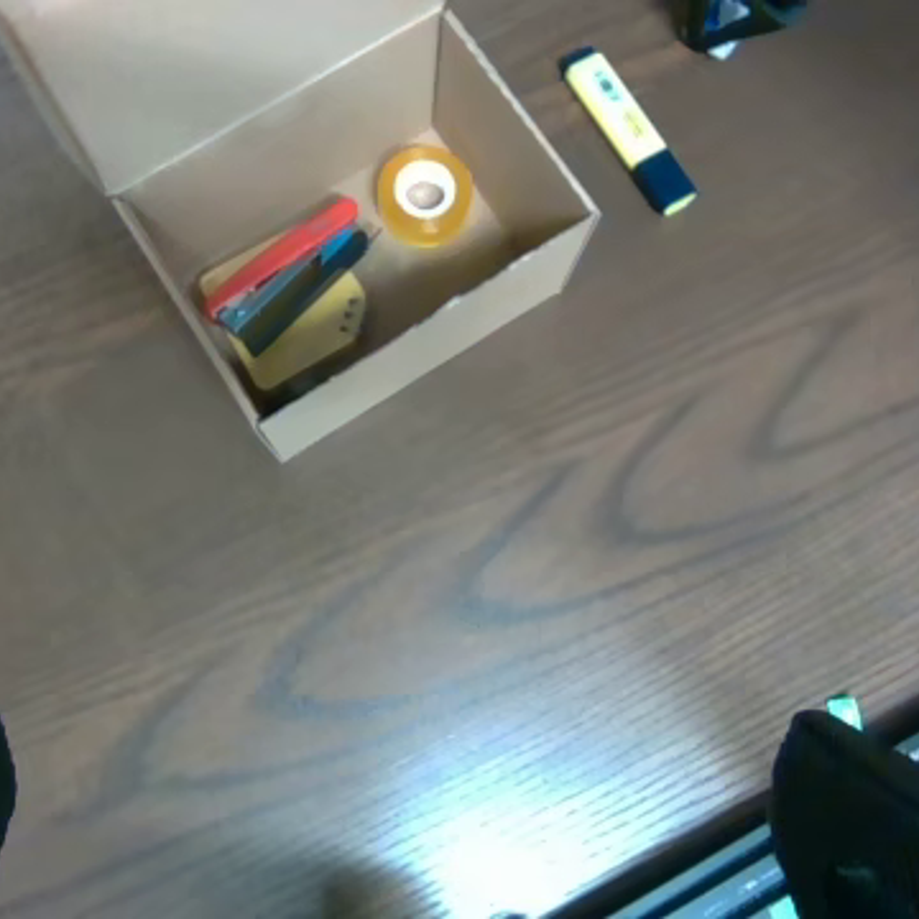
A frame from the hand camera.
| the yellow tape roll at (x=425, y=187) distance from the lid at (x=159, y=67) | 6 inches |
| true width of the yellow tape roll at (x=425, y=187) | 2 inches |
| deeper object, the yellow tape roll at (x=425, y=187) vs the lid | the yellow tape roll |
